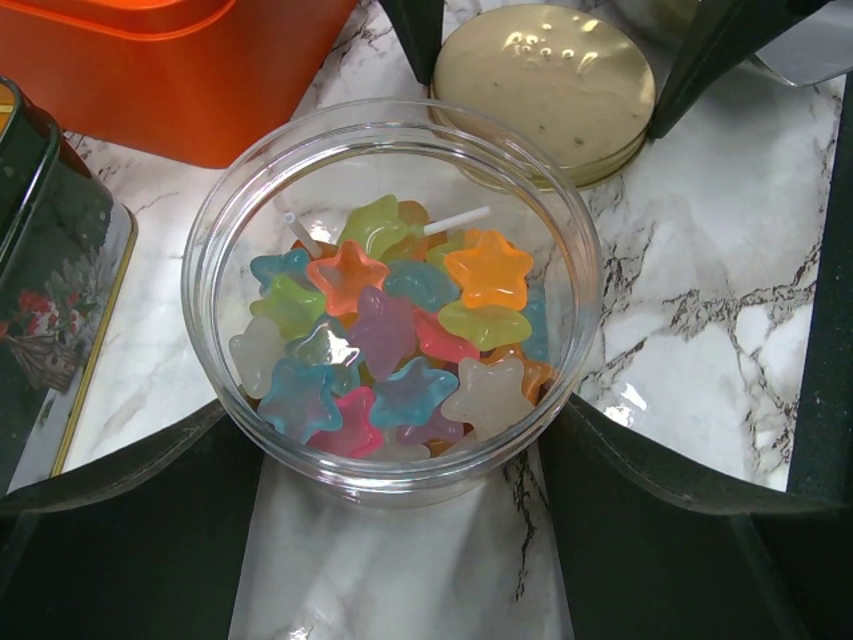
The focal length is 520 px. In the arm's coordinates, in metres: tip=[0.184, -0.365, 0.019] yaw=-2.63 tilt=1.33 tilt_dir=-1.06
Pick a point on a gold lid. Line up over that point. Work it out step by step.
Gold lid: pixel (552, 72)
Where the gripper would land: (407, 392)
Gap right in the image ~ 0.051 m
Gap up in the image ~ 0.118 m
Image right, in the arm's axes = (cos(yaw), sin(yaw)) = (cos(-2.63), sin(-2.63)) = (-0.872, -0.490)
Image up, in the arm's axes = (-sin(yaw), cos(yaw)) = (0.490, -0.872)
Move = gap right * image right + gap up * image up = 0.051 * (-0.872, -0.490) + 0.118 * (0.490, -0.872) = (0.013, -0.128) m
Goal = tip + move = (0.184, -0.365) + (0.013, -0.128) = (0.197, -0.493) m
Length of the move = sqrt(0.013**2 + (-0.128)**2) = 0.129 m
Lined up before the move (within 0.02 m)? 0.129 >= 0.02, so no
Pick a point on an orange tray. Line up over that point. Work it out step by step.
Orange tray: pixel (184, 80)
Where the gripper would land: (407, 392)
Gap right in the image ~ -0.066 m
Gap up in the image ~ 0.084 m
Image right, in the arm's axes = (cos(yaw), sin(yaw)) = (cos(-2.63), sin(-2.63)) = (-0.872, -0.490)
Image up, in the arm's axes = (-sin(yaw), cos(yaw)) = (0.490, -0.872)
Move = gap right * image right + gap up * image up = -0.066 * (-0.872, -0.490) + 0.084 * (0.490, -0.872) = (0.099, -0.041) m
Goal = tip + move = (0.184, -0.365) + (0.099, -0.041) = (0.283, -0.406) m
Length of the move = sqrt(0.099**2 + (-0.041)**2) = 0.107 m
Lined up before the move (within 0.02 m)? 0.107 >= 0.02, so no
